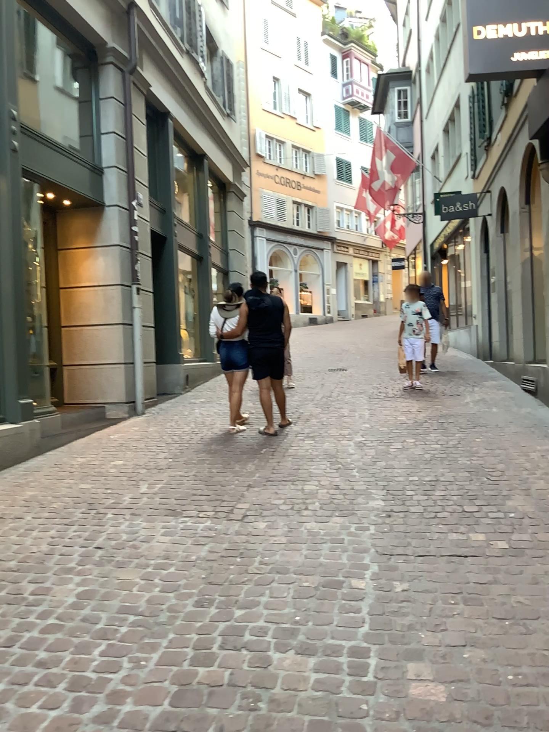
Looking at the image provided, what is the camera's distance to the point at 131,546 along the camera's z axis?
3.36m

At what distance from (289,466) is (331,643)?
2.58 meters

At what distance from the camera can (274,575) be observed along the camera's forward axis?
2.92m

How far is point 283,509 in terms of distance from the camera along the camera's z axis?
3877 millimetres

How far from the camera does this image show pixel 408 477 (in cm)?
439

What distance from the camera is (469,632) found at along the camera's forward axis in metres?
2.32

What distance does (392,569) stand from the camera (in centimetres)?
292

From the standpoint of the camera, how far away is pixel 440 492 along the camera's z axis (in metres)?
4.02

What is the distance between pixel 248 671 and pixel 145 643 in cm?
47

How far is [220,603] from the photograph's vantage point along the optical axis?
2.66 metres

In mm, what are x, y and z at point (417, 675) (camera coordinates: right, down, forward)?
(493, 1084, 2082)

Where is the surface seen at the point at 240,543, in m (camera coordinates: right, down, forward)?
(-0.18, 1.02, 3.34)

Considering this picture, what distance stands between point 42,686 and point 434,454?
3.51 meters

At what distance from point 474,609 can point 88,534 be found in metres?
2.18

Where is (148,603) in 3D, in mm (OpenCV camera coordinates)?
(-552, 1087, 2697)

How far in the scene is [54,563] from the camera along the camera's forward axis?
10.4 feet
